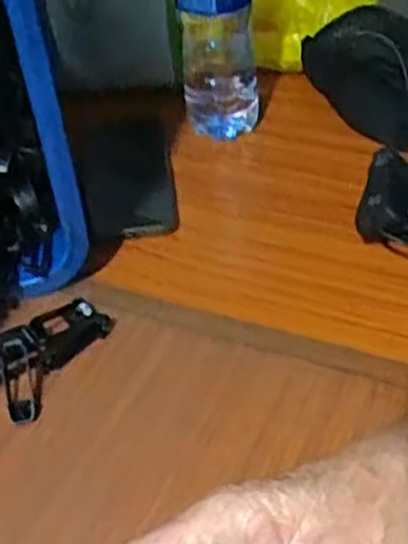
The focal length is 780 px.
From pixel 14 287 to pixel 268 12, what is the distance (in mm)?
422

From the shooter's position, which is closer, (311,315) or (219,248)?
(311,315)

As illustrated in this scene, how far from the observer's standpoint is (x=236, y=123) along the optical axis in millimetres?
710

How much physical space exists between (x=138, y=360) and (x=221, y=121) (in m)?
0.272

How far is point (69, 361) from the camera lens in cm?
52.3

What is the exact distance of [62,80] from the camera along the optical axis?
79.2 centimetres

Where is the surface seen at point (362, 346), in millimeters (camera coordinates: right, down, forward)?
(105, 49, 516)

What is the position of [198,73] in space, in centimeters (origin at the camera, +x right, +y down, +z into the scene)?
(-0.4, -16.8, 66.7)

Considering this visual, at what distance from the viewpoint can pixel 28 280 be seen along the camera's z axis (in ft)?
1.832

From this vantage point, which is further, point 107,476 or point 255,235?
point 255,235

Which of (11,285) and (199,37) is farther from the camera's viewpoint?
(199,37)

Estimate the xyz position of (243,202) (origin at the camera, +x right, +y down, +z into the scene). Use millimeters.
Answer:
(32, -56, 640)

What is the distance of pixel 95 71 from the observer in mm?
773

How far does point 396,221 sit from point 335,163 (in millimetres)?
145

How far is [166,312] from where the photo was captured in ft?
1.809

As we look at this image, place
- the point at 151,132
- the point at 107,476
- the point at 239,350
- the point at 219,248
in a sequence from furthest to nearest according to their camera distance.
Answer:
the point at 151,132, the point at 219,248, the point at 239,350, the point at 107,476

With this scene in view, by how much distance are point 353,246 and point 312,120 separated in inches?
7.44

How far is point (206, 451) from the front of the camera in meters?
0.473

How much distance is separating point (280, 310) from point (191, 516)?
311 mm

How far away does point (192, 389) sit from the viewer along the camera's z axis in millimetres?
506

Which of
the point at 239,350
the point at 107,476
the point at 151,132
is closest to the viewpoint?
the point at 107,476

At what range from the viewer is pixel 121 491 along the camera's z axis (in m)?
0.462

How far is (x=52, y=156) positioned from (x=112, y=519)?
22.0 centimetres
